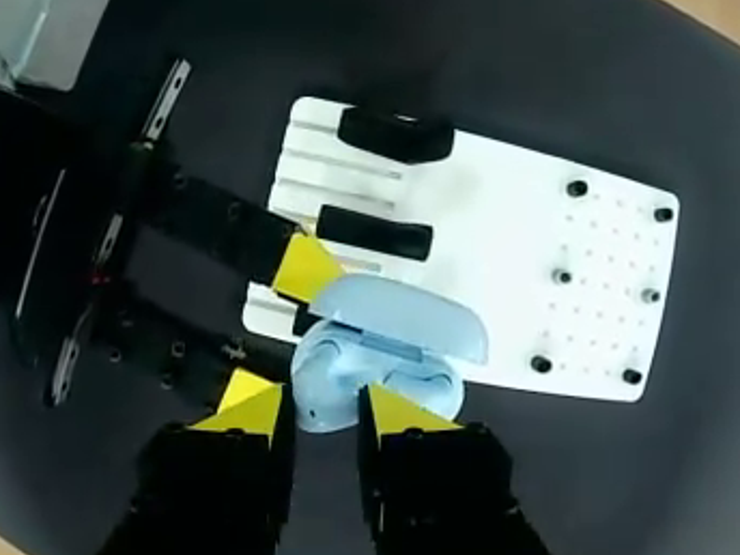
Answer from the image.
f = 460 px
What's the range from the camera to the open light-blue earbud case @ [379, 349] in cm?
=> 12.4
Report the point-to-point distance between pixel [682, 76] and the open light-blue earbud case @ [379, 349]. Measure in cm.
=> 36.6
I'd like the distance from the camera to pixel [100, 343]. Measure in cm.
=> 13.3
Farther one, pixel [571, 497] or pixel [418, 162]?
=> pixel [571, 497]
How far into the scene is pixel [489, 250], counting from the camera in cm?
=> 28.9
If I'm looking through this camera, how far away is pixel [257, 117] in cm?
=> 28.9
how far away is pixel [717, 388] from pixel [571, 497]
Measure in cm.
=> 16.2
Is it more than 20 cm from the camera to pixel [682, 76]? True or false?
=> True
